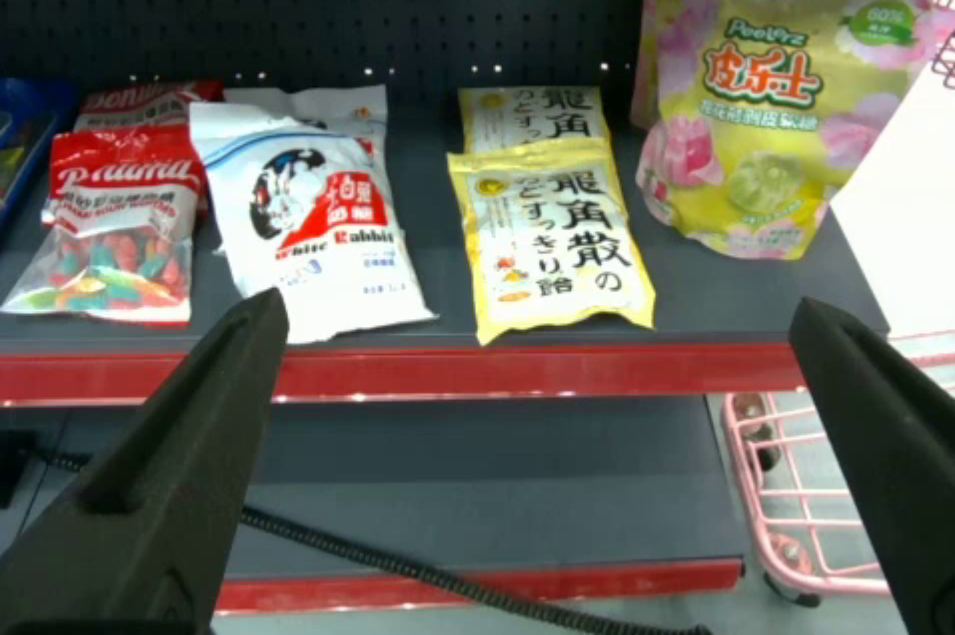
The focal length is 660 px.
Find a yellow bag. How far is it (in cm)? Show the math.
Position in the image: (556, 260)
Edge pixels: (468, 255), (627, 228)
Apparent size = √((627 - 468)² + (255 - 228)²) = 161 px
Physical size ≈ 12.0 cm
Depth = focal length · physical size / apparent size = 660 · 12.0 / 161 = 49.2 cm
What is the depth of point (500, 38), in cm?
57.4
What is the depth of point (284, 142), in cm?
46.2
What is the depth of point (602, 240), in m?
0.47
